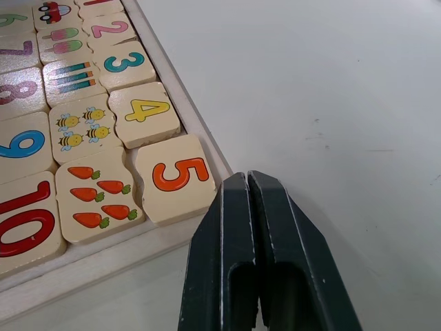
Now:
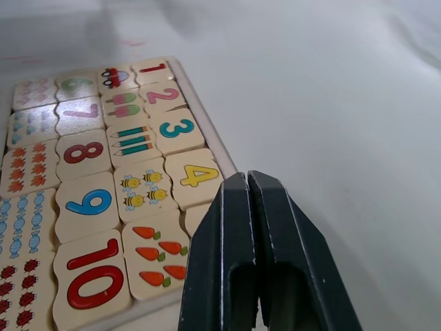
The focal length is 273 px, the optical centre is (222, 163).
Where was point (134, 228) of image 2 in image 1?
[69, 169]
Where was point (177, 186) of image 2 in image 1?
[121, 122]
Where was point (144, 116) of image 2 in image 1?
[87, 51]
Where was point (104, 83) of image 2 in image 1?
[41, 18]
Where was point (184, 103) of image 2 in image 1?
[134, 35]
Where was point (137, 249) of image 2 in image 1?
[72, 190]
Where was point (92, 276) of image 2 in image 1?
[18, 222]
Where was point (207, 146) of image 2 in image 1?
[158, 79]
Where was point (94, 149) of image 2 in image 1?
[27, 88]
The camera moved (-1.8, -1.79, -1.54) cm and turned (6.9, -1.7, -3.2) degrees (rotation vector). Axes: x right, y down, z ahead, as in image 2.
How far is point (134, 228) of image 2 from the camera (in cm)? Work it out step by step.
Same point in image 1: (69, 169)
Lens distortion: small
Corrected for the turn = (69, 169) rotated by (-6.9, 1.7, 3.2) degrees = (77, 193)
Shift in x = 77 - 134 = -57 px
Pixels from centre = 77 - 222 = -145 px
Depth = (focal length × move right - pixels from centre × move ahead) / shift = (273 × (-1.8) - (-145) × (-1.54)) / (-57) = (-491.4 - 223.3) / (-57) = -714.7 / (-57) = 12.5 cm
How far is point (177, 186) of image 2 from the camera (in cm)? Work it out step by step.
Same point in image 1: (121, 122)
Lens distortion: small
Corrected for the turn = (121, 122) rotated by (-6.9, 1.7, 3.2) degrees = (133, 150)
Shift in x = 133 - 177 = -44 px
Pixels from centre = 133 - 222 = -89 px
Depth = (focal length × move right - pixels from centre × move ahead) / shift = (273 × (-1.8) - (-89) × (-1.54)) / (-44) = (-491.4 - 137.06) / (-44) = -628.46 / (-44) = 14.3 cm
